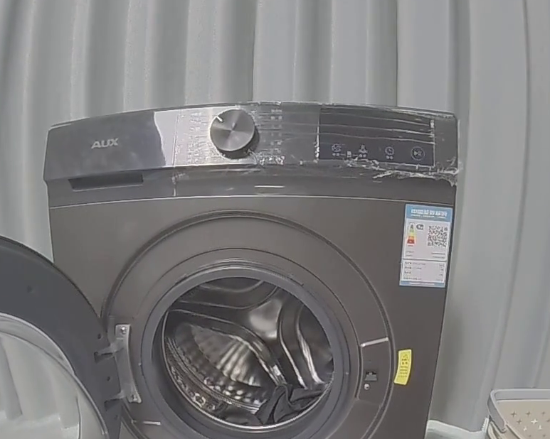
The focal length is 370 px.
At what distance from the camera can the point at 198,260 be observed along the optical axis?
20.87 inches

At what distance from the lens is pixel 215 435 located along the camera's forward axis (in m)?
0.553

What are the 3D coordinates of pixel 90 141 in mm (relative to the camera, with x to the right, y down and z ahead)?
(-266, -125, 533)

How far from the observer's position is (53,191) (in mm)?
544

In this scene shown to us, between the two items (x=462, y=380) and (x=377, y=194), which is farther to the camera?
(x=462, y=380)

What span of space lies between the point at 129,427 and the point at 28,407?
2.974ft

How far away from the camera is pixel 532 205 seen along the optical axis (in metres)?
1.021

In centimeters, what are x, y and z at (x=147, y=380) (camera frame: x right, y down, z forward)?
(-21.0, 24.5, 53.7)

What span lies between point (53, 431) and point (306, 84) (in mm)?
1367

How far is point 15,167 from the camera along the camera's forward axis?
110.6cm

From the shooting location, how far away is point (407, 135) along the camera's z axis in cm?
48.8

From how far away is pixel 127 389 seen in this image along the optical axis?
0.540 metres

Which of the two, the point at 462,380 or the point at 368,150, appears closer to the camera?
the point at 368,150

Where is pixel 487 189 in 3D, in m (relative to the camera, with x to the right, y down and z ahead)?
(0.627, -0.122, 1.038)

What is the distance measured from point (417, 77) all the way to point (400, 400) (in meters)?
0.920

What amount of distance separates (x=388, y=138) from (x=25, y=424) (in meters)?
1.461

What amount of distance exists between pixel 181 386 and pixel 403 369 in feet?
1.292

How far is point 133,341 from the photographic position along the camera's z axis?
1.776 feet

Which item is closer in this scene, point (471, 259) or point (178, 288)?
point (178, 288)

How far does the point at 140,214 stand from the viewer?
528 millimetres

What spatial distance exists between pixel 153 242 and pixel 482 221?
3.105ft
